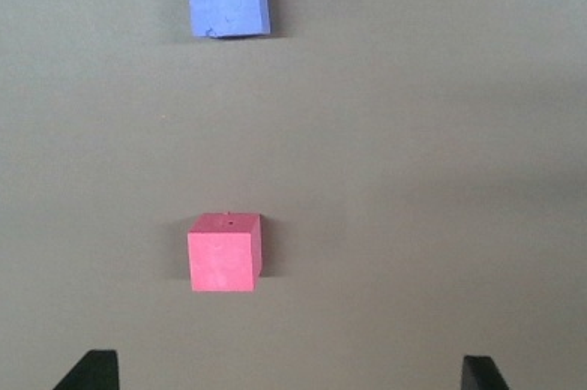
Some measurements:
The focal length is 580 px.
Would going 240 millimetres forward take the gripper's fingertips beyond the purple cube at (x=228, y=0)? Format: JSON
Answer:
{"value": false}
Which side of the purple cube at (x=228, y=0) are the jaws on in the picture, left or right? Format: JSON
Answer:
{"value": "right"}
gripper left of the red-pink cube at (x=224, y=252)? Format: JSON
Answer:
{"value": false}
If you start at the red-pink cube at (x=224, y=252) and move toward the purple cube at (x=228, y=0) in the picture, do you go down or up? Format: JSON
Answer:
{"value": "up"}
